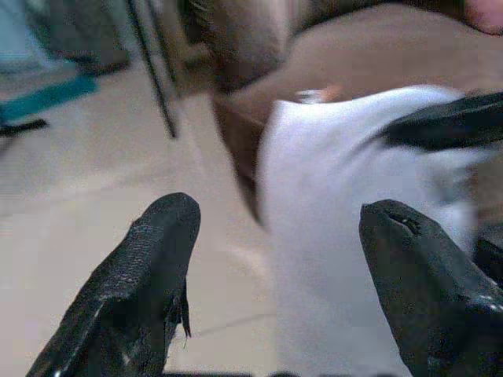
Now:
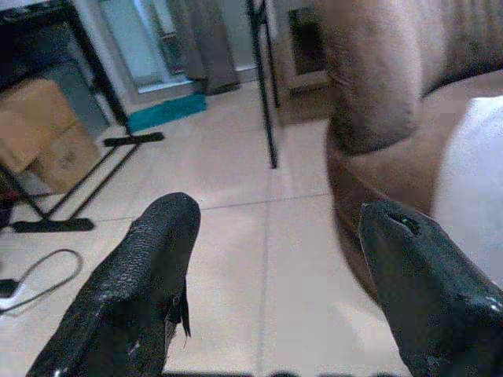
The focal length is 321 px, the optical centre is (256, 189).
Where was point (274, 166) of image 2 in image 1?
[174, 137]
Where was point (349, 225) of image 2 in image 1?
[243, 169]
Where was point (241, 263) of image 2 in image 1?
hidden
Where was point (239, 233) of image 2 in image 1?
[143, 207]
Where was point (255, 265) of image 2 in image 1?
hidden
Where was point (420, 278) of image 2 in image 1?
on the gripper
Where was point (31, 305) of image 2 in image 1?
out of view
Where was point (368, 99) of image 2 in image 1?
[231, 25]
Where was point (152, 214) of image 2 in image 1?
on the gripper
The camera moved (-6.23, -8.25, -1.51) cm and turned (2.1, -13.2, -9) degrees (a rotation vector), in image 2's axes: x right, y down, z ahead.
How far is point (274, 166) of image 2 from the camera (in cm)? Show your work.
In image 1: (174, 137)
Lens distortion: small
Without the rotation = (174, 137) rotated by (-2.1, 13.2, 9) degrees = (257, 144)
Parallax in y = 144 - 166 = -22 px
Pixels from centre = 144 - 189 = -45 px
Depth = (focal length × move down - pixels from centre × move ahead) / parallax = (321 × (-8.25) - (-45) × (-1.51)) / (-22) = (-2648.25 - 67.95) / (-22) = -2716.2 / (-22) = 123.5 cm
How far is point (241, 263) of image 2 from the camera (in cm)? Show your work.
In image 1: hidden, so can't triangulate
Depth by eye ≈ 88.4 cm
